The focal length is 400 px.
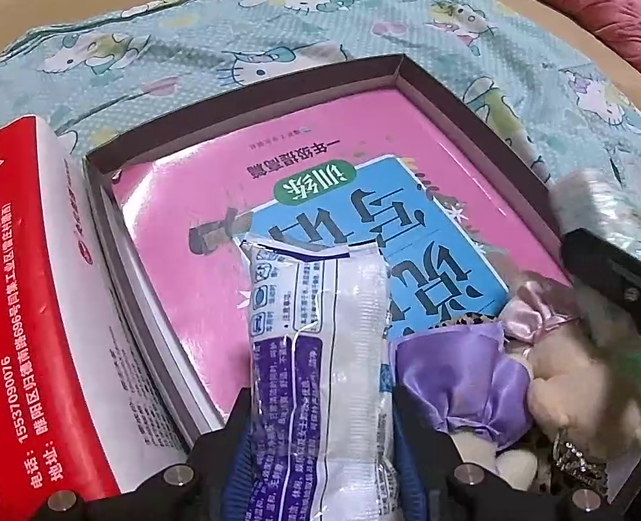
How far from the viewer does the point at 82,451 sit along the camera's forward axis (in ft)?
0.257

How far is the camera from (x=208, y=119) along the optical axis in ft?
0.730

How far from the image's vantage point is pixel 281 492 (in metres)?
0.085

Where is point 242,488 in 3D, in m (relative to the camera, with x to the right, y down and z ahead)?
(-0.018, 0.052, 0.080)

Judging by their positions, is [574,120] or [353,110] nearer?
[353,110]

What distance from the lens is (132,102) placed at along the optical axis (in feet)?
0.872

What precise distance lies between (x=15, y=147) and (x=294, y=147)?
15.6 centimetres

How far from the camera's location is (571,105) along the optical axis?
1.007ft

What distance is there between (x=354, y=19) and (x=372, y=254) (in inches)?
13.05

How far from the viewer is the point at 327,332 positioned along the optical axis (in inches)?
4.06

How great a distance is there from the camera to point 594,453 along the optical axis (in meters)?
0.103

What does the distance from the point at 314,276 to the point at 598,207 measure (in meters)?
0.118

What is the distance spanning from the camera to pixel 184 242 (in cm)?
19.6

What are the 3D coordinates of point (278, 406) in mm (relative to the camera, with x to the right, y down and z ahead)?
(-11, 37, 97)

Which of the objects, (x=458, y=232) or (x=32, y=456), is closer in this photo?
(x=32, y=456)

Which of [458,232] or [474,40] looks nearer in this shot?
[458,232]

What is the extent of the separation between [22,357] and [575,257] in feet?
0.626

